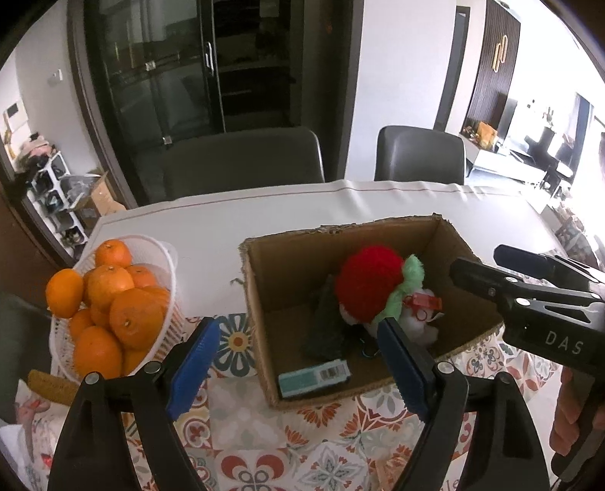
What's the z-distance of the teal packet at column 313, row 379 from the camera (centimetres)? 20.9 cm
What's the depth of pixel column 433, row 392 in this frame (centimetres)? 6.1 cm
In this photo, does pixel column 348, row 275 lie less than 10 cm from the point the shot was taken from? no
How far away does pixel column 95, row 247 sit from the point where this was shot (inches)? 15.6 in
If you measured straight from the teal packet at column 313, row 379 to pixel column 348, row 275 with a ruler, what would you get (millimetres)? 111 mm
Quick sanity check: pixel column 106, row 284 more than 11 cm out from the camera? yes
